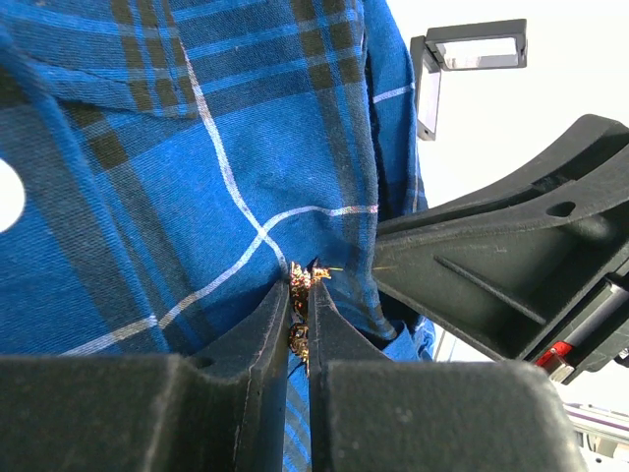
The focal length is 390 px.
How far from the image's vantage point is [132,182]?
0.09 metres

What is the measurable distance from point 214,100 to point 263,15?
0.03 metres

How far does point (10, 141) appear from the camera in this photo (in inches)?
2.74

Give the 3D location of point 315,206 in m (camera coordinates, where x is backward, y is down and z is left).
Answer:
(-0.137, -0.012, 0.000)

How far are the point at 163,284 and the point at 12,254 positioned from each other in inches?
1.38

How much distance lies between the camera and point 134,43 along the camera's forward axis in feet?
0.30

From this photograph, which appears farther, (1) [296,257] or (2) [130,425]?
(1) [296,257]

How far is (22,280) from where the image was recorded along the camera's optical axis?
7.5 cm

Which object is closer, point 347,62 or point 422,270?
point 347,62

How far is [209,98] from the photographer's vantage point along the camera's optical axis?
0.374ft

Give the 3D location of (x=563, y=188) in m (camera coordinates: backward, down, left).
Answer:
(-0.142, -0.020, -0.092)

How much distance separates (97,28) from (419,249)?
121mm

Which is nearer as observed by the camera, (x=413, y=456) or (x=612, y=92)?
(x=413, y=456)

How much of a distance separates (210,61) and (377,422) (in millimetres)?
112

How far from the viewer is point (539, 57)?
0.47 metres

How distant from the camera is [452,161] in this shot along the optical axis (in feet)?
1.49

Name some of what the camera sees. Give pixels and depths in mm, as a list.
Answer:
- cloth [197, 147]: 111 mm
- brooch [301, 282]: 136 mm

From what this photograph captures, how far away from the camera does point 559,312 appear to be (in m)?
0.14
